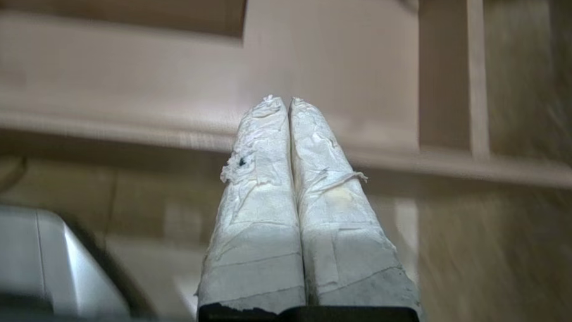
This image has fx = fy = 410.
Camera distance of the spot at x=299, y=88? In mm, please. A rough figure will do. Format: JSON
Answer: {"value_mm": 547}
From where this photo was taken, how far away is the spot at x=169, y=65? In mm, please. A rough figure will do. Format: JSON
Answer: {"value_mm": 525}
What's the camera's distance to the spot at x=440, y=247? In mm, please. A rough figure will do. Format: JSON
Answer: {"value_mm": 733}
